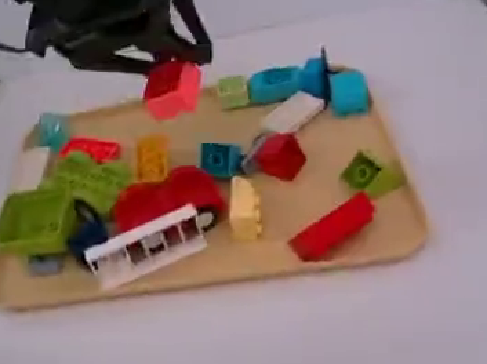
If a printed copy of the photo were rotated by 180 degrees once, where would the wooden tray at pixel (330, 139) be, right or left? left
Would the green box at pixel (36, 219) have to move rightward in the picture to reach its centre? yes
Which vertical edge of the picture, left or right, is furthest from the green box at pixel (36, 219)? right
